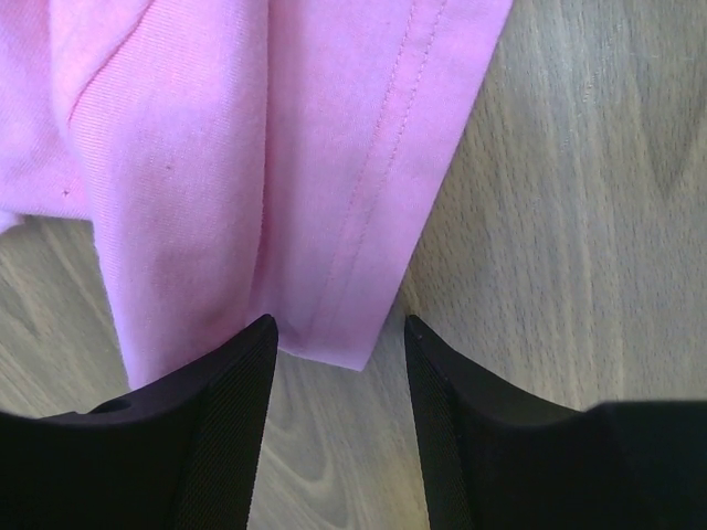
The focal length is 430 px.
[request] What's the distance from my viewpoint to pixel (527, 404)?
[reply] The camera is 7.4 cm from pixel (527, 404).
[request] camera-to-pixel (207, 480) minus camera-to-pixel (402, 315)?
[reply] -7.1 cm, approximately.
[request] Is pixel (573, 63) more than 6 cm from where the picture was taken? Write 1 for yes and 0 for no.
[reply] 1
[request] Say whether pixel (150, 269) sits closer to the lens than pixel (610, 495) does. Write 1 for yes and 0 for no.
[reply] 0
